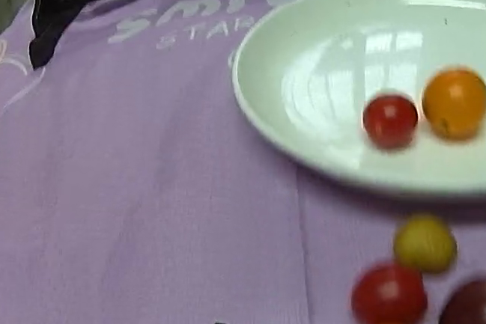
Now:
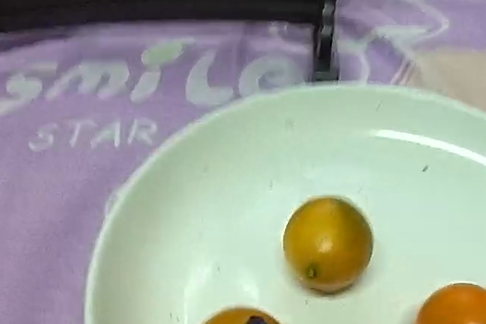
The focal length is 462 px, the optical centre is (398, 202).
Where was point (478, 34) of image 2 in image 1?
out of view
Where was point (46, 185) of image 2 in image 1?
[177, 63]
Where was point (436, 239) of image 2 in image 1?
[459, 53]
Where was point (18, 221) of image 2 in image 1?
[158, 85]
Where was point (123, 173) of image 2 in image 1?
[235, 46]
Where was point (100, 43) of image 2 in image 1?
out of view
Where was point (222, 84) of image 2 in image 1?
out of view
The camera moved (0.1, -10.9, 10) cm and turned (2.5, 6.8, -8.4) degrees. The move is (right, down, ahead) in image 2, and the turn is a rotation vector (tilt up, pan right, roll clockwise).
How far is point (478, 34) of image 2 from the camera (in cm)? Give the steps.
In image 1: out of view, so can't triangulate
Depth by eye ≈ 37.9 cm
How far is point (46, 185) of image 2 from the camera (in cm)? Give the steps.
In image 1: (177, 63)
Lens distortion: too large to triangulate
Depth by eye ≈ 19.3 cm
